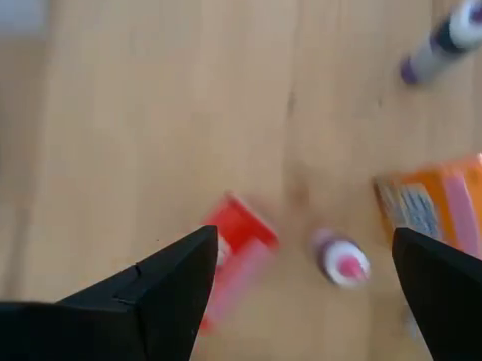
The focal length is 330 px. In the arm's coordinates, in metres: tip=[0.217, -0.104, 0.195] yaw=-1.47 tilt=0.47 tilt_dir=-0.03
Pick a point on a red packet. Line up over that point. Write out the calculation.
Red packet: at (236, 252)
Where the gripper would land: (271, 227)
Gap right in the picture ≈ -0.026 m
Gap up in the picture ≈ -0.012 m
Picture right, in the arm's axes = (cos(yaw), sin(yaw)) = (cos(-1.47), sin(-1.47)) = (0.101, -0.995)
Picture up, in the arm's axes = (-sin(yaw), cos(yaw)) = (0.995, 0.101)
Move = gap right × picture right + gap up × picture up = -0.026 × (0.101, -0.995) + (-0.012) × (0.995, 0.101) = (-0.015, 0.025) m
New position = tip + move = (0.217, -0.104) + (-0.015, 0.025) = (0.202, -0.079) m
Distance to move = √((-0.015)² + 0.025²) = 0.029 m
Lined up already (within 0.02 m)? 0.029 ≥ 0.02, so no
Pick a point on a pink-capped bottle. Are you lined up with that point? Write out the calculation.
Pink-capped bottle: at (341, 263)
Where the gripper would land: (271, 227)
Gap right in the picture ≈ 0.042 m
Gap up in the picture ≈ -0.021 m
Picture right, in the arm's axes = (cos(yaw), sin(yaw)) = (cos(-1.47), sin(-1.47)) = (0.101, -0.995)
Picture up, in the arm's axes = (-sin(yaw), cos(yaw)) = (0.995, 0.101)
Move = gap right × picture right + gap up × picture up = 0.042 × (0.101, -0.995) + (-0.021) × (0.995, 0.101) = (-0.017, -0.044) m
New position = tip + move = (0.217, -0.104) + (-0.017, -0.044) = (0.200, -0.148) m
Distance to move = √((-0.017)² + (-0.044)²) = 0.047 m
Lined up (within 0.02 m)? 0.047 ≥ 0.02, so no
